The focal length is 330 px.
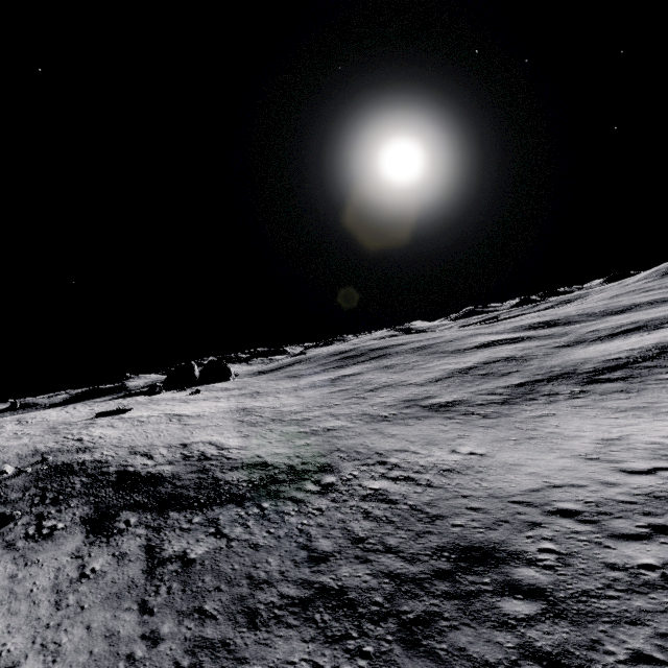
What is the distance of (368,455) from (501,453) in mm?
8723

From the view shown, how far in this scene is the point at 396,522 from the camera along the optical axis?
15742 millimetres

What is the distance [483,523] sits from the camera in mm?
14117

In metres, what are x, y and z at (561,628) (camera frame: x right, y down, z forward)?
(6.15, 7.99, 9.05)

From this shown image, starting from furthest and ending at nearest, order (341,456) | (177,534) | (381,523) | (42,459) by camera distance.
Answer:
(42,459)
(341,456)
(177,534)
(381,523)

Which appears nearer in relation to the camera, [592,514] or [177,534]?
[592,514]

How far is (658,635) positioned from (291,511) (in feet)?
49.0

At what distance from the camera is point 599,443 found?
18.6 metres

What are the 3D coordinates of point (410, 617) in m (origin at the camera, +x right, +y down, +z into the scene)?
(2.45, 9.03, 10.65)

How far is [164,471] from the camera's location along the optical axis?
27125 mm

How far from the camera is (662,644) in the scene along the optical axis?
8055mm

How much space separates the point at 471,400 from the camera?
32938mm

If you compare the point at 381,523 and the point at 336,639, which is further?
the point at 381,523

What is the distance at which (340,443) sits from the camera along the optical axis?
2777 cm

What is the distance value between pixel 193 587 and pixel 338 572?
6475 mm

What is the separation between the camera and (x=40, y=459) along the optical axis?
2994 cm

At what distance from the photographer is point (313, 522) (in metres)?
17.2

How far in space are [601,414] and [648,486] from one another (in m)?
10.1

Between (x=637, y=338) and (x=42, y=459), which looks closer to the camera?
(x=42, y=459)

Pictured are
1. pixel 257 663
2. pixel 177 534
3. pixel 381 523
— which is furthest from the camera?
pixel 177 534

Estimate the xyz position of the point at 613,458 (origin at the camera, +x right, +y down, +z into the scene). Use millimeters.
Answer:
(13937, 6226, 16672)

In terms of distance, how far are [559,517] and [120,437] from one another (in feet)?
126

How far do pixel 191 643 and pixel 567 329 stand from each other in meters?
71.7
